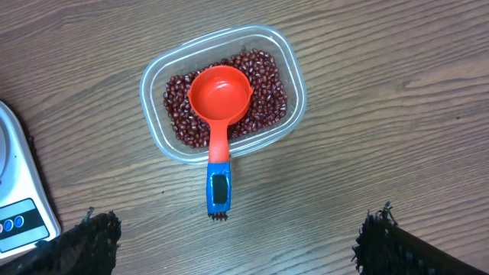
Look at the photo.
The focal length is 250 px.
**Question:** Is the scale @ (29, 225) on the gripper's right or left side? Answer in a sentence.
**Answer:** For the scale, it's left.

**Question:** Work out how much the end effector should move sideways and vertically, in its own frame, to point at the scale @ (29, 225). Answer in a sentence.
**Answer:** It's 10.6 inches left and 6.3 inches down.

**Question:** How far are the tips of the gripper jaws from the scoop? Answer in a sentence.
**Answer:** The fingertips are 7.9 inches from the scoop.

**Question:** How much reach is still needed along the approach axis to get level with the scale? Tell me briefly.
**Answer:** Roughly 6.3 inches ahead of the tips.

